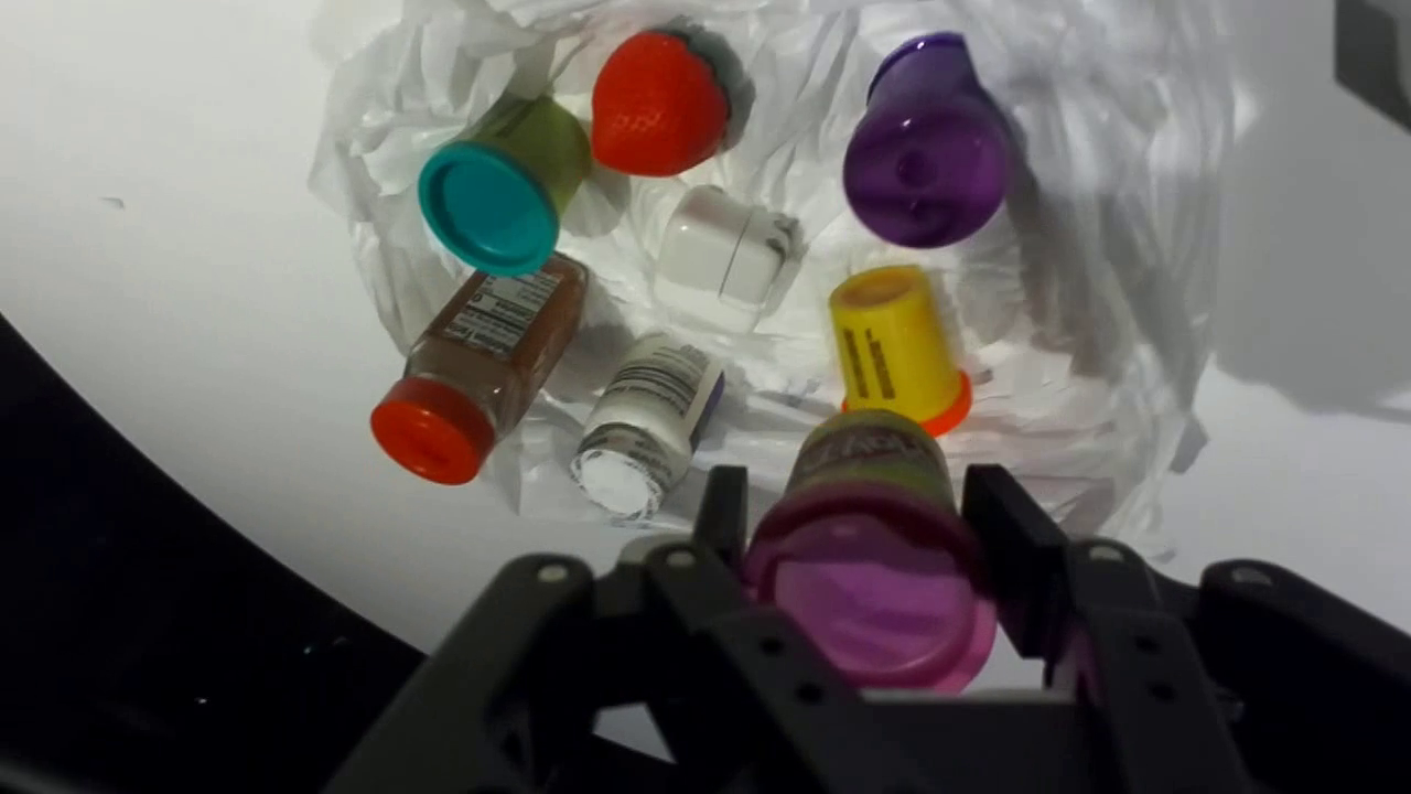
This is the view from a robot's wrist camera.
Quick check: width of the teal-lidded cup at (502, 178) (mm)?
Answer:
About 43 mm
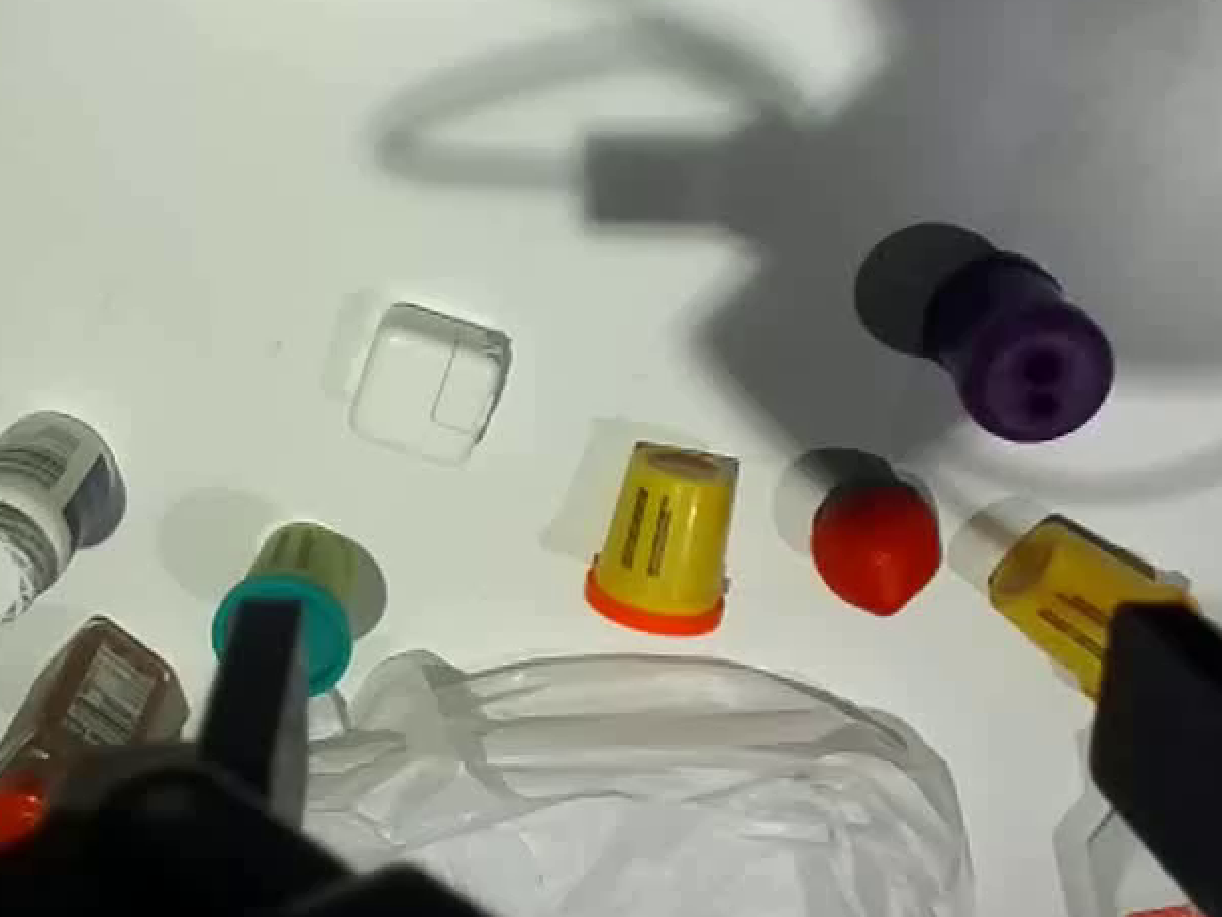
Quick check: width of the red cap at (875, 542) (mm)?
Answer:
About 43 mm
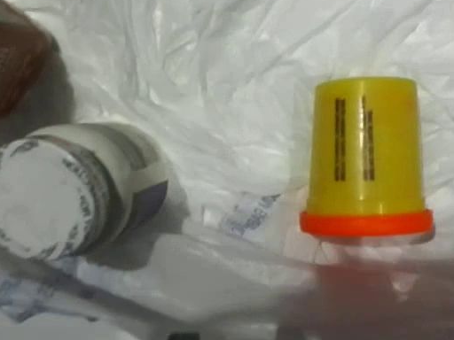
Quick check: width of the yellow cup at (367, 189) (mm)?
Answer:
About 39 mm
